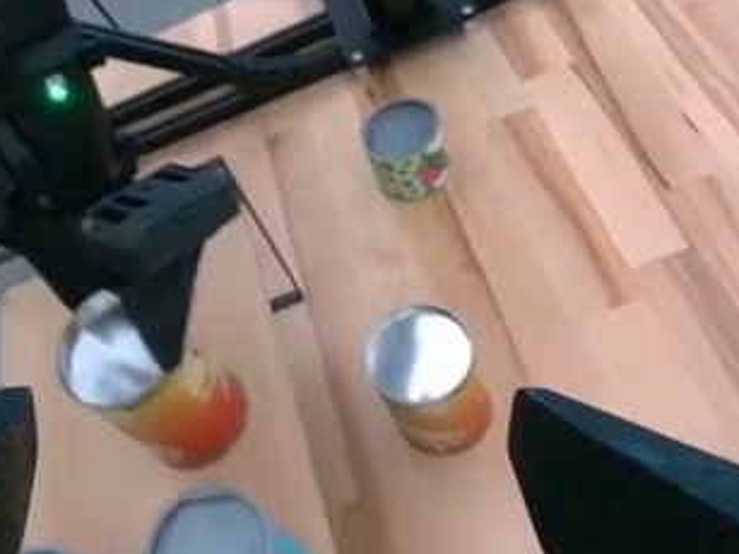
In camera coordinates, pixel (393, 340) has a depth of 507 mm.
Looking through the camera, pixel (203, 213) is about 286 mm away.
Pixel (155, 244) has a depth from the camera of 273 mm.
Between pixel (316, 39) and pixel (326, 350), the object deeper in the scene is pixel (316, 39).
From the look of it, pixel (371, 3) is 764 mm from the camera.
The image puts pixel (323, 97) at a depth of 779 mm.
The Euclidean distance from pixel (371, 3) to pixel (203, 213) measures 536 mm.
